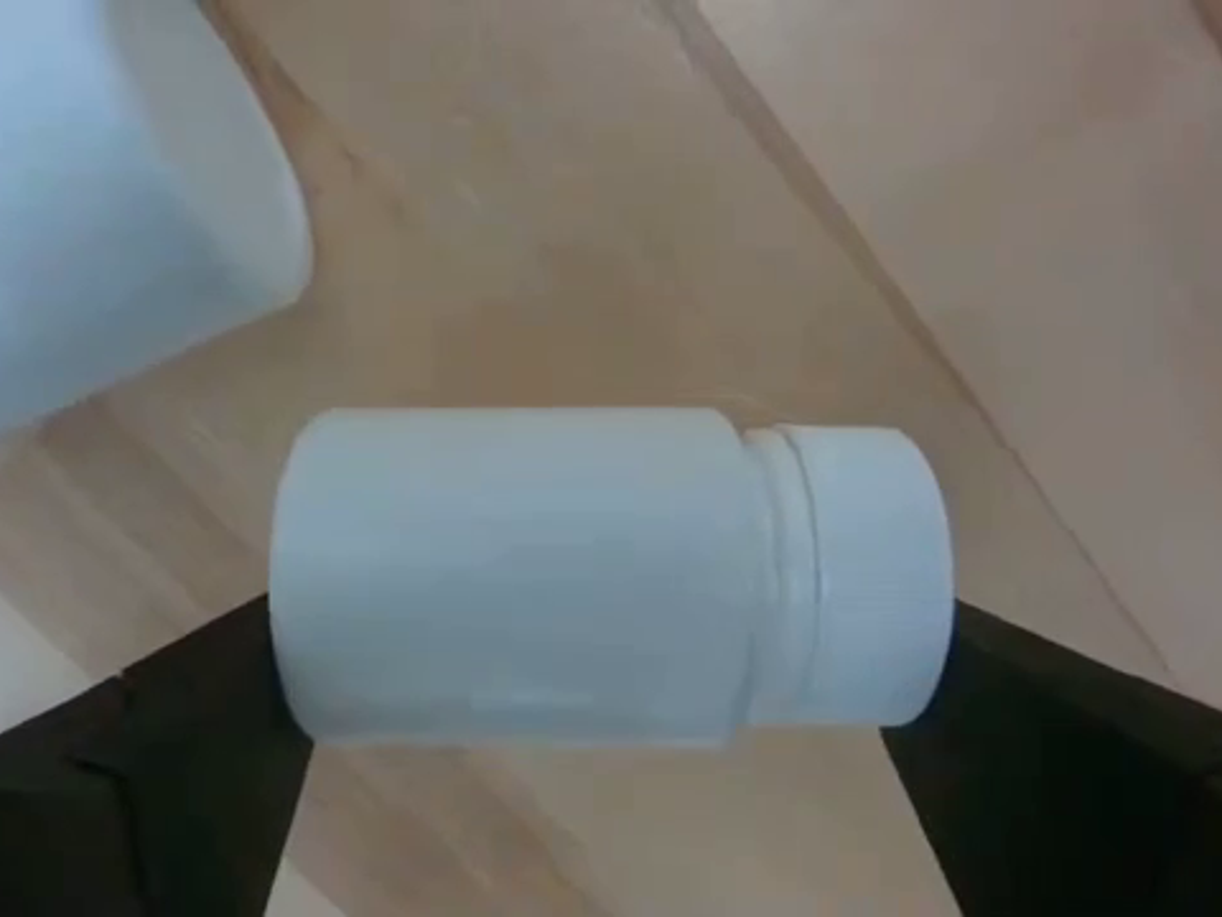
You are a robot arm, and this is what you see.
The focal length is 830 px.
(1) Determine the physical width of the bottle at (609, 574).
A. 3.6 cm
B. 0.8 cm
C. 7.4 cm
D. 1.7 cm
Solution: A
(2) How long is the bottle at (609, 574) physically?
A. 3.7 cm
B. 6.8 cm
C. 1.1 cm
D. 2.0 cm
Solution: B
